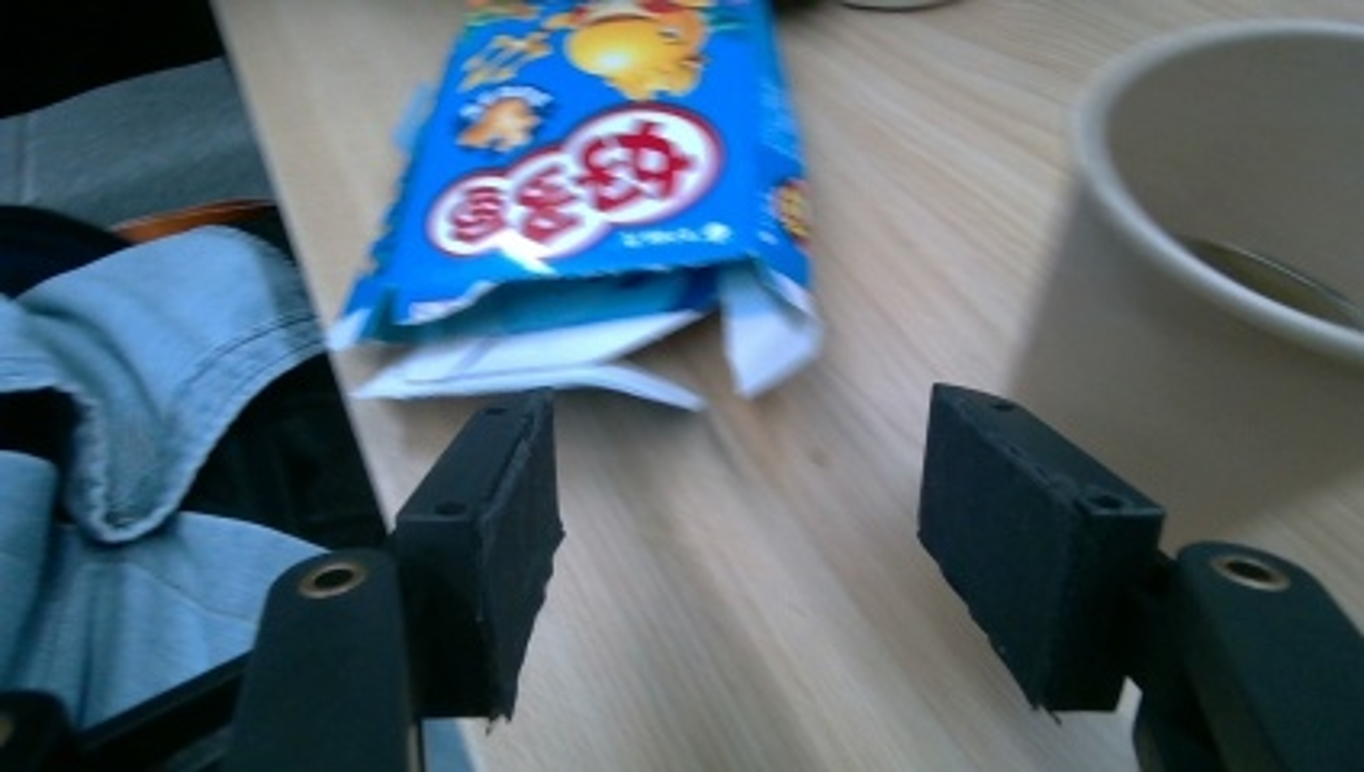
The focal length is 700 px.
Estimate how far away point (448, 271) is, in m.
0.170
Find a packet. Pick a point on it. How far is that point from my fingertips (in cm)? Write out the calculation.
Where the fingertips would meet: at (736, 426), depth ≈ 11.2 cm
Packet: at (599, 217), depth ≈ 16.9 cm
Ahead = object depth - fingertip depth = 16.9 - 11.2 = 5.7 cm
Right of the fingertips ≈ -2.8 cm
Down from the fingertips ≈ -4.7 cm
Distance = √(ahead² + right² + down²) = √(5.7² + (-2.8)² + (-4.7)²) = 7.9 cm
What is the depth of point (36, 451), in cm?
21.5
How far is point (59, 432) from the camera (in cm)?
21.9
